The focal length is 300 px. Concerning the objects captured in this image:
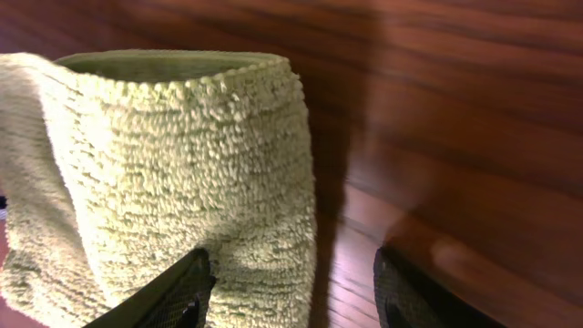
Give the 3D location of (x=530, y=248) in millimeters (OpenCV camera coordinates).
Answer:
(65, 23, 79)

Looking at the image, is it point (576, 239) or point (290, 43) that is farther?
point (290, 43)

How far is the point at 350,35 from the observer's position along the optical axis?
0.089 metres

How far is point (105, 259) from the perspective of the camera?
102mm

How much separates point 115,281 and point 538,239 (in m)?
0.133

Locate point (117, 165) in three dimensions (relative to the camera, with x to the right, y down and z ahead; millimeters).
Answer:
(-51, 1, 87)

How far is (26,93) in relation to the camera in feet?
0.426

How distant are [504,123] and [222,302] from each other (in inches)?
3.95

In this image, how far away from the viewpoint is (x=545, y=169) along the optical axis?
0.243ft

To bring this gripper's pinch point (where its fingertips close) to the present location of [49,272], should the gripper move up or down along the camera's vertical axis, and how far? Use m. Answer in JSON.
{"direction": "down", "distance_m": 0.021}

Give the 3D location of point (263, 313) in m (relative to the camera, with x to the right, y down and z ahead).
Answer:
(-0.008, 0.051, 0.099)

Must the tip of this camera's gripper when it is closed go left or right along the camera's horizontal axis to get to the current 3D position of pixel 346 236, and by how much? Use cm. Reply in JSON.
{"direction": "right", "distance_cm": 2.0}

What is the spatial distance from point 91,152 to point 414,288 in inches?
3.76

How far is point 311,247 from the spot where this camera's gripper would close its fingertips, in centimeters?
1.1

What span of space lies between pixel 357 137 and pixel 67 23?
0.158 m

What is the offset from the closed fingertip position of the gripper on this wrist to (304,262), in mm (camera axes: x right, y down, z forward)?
(5, -2, 1)

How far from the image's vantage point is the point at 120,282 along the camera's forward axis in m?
0.105

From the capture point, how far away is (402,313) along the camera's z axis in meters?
0.077

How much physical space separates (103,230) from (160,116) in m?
0.049

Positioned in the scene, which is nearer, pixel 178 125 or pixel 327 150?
pixel 178 125

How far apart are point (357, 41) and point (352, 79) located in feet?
0.037

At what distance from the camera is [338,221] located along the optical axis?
0.336 ft

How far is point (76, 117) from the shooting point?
85 millimetres

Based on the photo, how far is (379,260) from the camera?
9.2 centimetres
